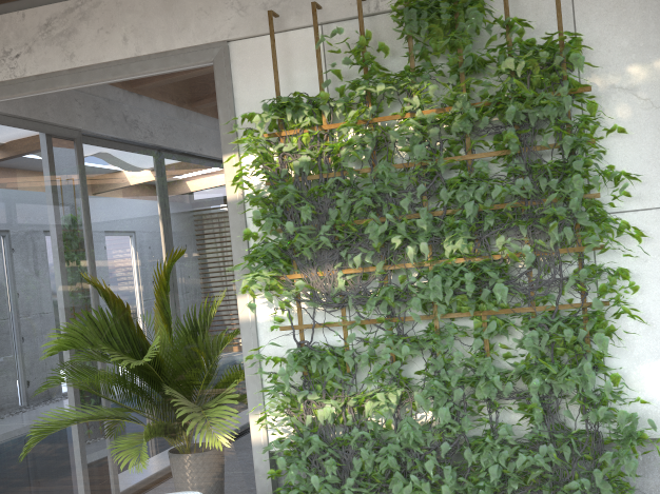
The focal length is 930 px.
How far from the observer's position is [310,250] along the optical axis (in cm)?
410

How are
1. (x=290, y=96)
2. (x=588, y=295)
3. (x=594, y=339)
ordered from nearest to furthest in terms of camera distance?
(x=594, y=339) → (x=588, y=295) → (x=290, y=96)

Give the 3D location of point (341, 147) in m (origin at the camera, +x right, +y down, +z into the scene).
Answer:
(0.05, -0.42, 4.06)

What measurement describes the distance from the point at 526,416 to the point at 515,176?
1.00 metres

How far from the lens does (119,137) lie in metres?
4.52

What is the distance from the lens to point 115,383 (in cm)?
454

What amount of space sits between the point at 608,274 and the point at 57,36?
9.14 ft

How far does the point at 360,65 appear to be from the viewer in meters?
4.02

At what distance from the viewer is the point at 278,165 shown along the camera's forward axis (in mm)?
4127

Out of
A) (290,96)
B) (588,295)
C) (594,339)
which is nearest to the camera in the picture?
(594,339)

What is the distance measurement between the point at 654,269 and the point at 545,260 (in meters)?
0.45

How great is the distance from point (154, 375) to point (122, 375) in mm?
172

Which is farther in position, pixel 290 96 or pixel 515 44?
pixel 290 96

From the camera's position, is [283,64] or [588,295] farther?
[283,64]

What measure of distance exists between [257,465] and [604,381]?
5.23 feet

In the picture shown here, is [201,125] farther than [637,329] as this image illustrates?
Yes

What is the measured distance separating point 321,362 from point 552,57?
5.16 feet

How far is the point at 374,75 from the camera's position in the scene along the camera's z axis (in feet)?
13.3

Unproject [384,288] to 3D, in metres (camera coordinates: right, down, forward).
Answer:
(0.23, 0.17, 3.93)

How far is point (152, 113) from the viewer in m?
4.47

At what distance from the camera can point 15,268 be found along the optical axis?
4.68m

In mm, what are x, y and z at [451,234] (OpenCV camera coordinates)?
(503, -50, 3918)

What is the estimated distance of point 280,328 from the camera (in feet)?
13.6
